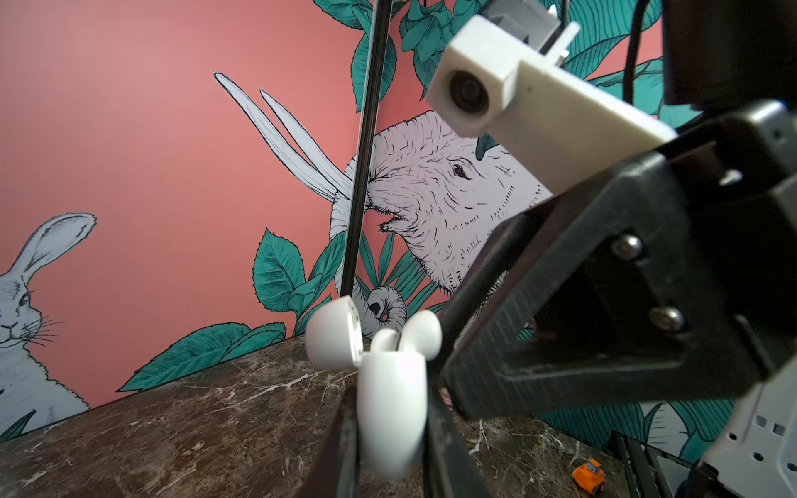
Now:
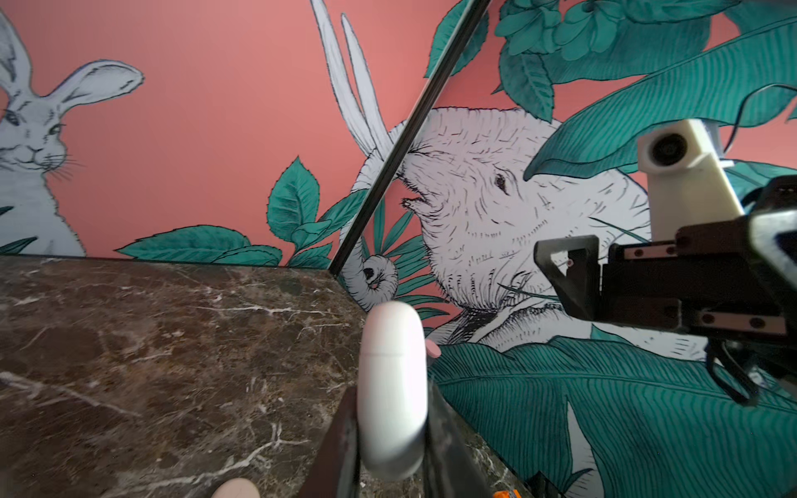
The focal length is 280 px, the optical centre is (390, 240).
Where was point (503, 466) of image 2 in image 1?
[574, 440]
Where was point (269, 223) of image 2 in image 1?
[262, 302]
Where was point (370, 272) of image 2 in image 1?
[376, 306]
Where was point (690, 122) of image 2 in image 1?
moved
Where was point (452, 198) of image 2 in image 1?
[423, 205]
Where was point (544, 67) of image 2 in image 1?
hidden
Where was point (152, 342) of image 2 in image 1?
[173, 465]
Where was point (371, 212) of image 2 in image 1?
[356, 250]
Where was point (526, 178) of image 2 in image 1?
[479, 157]
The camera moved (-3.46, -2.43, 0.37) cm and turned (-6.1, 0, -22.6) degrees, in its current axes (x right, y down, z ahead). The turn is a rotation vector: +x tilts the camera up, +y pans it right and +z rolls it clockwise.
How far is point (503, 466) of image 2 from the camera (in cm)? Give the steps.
Same point in image 1: (574, 440)
Lens distortion: small, but non-square pixels can throw off triangulation
Depth ~ 56.6 cm
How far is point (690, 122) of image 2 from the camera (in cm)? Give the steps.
Same point in image 1: it moved, so can't triangulate
Depth ~ 19.3 cm
